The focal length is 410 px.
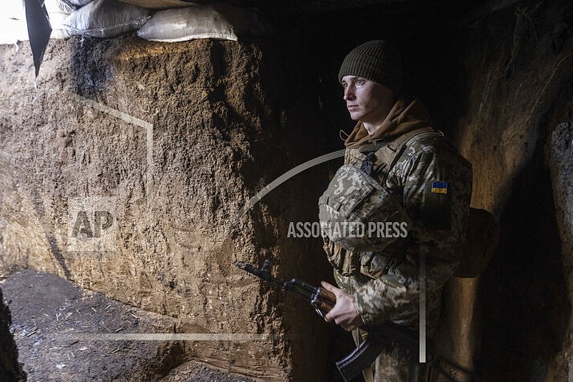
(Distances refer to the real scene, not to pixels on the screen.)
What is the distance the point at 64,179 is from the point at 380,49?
1.92m

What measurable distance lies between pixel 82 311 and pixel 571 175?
2544 mm

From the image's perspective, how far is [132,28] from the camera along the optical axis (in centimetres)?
198

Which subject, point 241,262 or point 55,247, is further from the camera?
point 55,247

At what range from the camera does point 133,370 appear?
212cm

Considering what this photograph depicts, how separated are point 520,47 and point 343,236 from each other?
1.19 meters

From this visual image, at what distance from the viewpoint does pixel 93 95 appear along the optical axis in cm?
216

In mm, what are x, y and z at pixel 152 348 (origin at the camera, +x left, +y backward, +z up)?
(794, -2275, -931)

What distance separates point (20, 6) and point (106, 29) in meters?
0.62

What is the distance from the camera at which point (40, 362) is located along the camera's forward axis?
1998 mm

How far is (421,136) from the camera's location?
1633mm

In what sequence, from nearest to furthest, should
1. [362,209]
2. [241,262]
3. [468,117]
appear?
[362,209]
[241,262]
[468,117]

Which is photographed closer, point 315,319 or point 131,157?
point 131,157

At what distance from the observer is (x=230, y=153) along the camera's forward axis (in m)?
2.02

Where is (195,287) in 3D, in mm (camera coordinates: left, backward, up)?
(528, -2267, -554)

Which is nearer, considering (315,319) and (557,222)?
(557,222)

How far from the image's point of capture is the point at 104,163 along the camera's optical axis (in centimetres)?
225

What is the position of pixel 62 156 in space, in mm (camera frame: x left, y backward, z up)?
(1360, -2342, 214)

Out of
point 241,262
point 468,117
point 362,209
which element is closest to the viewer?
point 362,209

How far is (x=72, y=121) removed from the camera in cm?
226

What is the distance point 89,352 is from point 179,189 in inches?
41.2

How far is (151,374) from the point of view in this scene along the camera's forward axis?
2.20 metres

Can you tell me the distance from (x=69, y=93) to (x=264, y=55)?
113cm
